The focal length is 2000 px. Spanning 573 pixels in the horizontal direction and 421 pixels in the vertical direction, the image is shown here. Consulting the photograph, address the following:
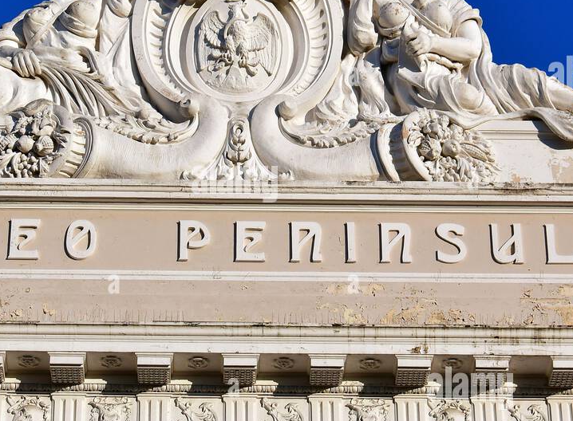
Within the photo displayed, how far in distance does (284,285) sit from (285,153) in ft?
5.34

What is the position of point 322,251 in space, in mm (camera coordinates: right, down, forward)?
(366, 414, 20171)

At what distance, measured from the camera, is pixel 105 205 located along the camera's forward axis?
2037cm

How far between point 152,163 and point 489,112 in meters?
3.64

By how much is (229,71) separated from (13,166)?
2.59 meters

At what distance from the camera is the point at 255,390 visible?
1934 centimetres

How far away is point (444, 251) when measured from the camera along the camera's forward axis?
20.2 m

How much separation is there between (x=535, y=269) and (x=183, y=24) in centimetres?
481

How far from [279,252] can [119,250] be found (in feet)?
5.31

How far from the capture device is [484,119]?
21.2 meters

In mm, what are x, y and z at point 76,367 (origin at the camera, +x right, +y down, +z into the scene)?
(-2007, 1504, 19042)

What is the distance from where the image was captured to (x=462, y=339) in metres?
19.1

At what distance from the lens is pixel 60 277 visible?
19930mm

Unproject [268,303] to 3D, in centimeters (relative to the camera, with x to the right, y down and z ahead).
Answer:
(-18, 92, 1981)

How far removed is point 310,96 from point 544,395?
416 centimetres

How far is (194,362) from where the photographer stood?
753 inches

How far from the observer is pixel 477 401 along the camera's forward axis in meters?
19.4

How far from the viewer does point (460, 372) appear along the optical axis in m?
19.4
